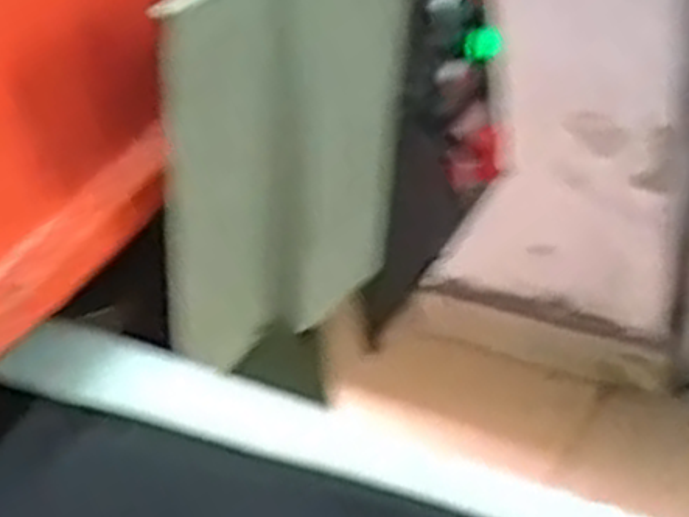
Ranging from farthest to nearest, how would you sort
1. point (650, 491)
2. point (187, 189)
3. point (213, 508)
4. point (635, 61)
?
1. point (650, 491)
2. point (635, 61)
3. point (187, 189)
4. point (213, 508)

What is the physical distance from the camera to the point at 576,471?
6.868ft

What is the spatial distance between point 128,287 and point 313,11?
0.194 metres

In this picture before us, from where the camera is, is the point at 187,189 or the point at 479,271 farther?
the point at 479,271

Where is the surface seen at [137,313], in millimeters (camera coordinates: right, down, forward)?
(-124, 33, 741)

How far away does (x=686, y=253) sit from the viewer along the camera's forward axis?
192.5cm

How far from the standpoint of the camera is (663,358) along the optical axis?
201.6 cm

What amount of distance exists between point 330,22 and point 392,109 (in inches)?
4.46

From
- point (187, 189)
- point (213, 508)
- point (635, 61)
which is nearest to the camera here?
point (213, 508)

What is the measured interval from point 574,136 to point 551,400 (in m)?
0.505

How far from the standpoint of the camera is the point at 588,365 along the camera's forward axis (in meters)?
2.074

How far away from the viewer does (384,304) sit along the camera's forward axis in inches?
39.65

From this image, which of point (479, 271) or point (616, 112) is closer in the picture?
point (616, 112)

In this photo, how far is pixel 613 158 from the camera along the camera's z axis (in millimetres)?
1785

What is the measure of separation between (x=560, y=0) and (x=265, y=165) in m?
0.991

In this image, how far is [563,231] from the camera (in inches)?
82.94

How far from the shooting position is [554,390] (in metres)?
2.095

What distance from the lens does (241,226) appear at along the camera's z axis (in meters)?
0.760

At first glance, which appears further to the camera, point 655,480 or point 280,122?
point 655,480

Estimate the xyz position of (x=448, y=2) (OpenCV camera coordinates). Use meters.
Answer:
(0.075, -0.185, 0.904)

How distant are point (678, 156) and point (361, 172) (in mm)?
1087

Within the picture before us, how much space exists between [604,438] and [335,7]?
1505 mm

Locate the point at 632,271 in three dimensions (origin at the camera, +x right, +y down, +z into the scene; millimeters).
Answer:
(466, 21, 2063)
